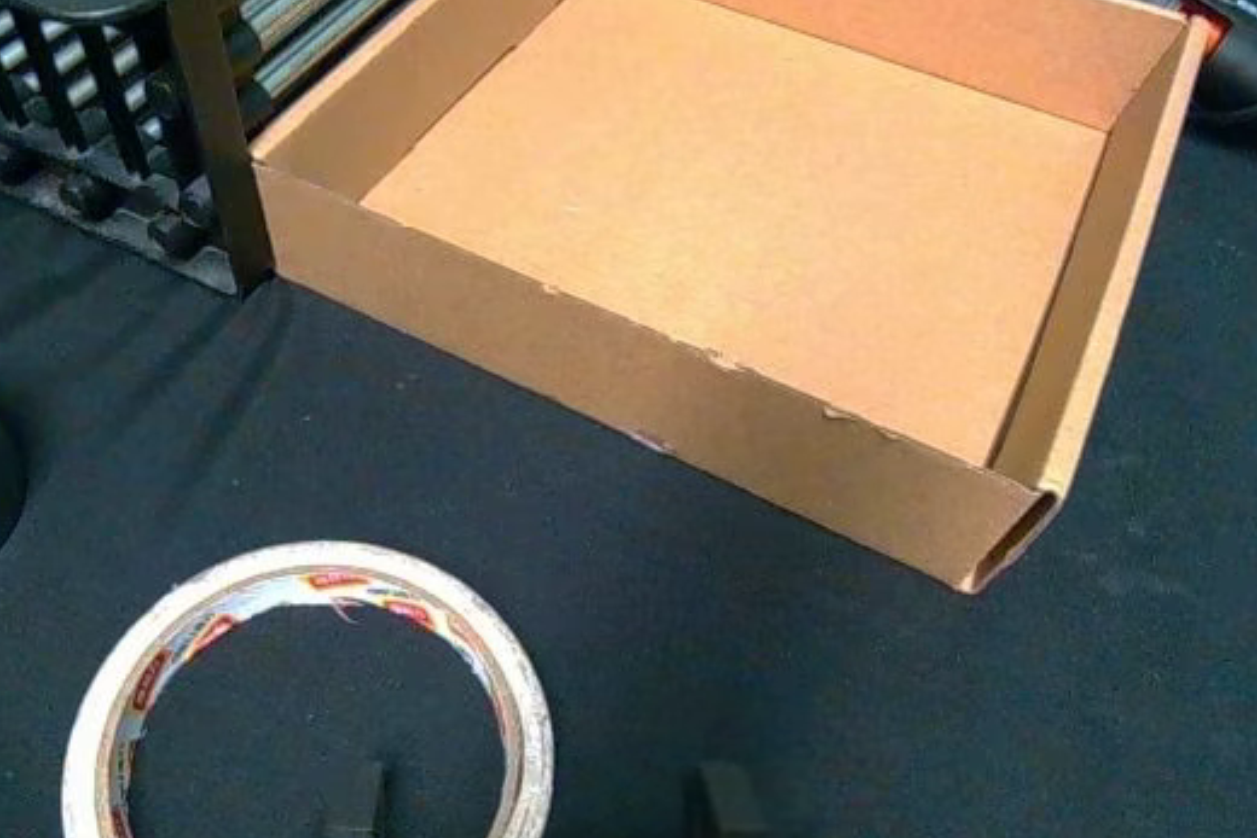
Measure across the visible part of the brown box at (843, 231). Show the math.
Physical span ≈ 20.1 cm
Edges: (335, 71), (1121, 319)
Span in the image = √((1121 - 335)² + (319 - 71)²) = 824 px
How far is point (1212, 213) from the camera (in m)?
0.287
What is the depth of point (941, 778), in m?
0.190
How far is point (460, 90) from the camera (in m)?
0.306
